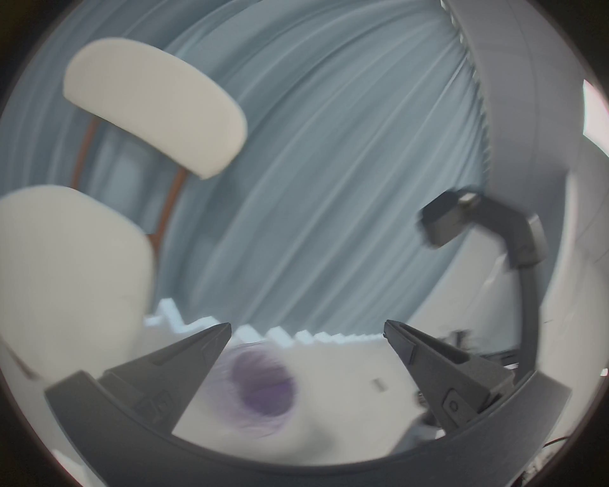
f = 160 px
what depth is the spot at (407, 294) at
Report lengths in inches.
55.3 inches
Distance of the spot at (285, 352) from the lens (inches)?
32.4 inches
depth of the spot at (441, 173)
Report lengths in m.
0.781 meters
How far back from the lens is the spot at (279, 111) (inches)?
16.3 inches
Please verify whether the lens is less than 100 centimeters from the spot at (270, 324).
yes
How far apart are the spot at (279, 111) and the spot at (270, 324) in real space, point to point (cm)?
84.2 centimeters
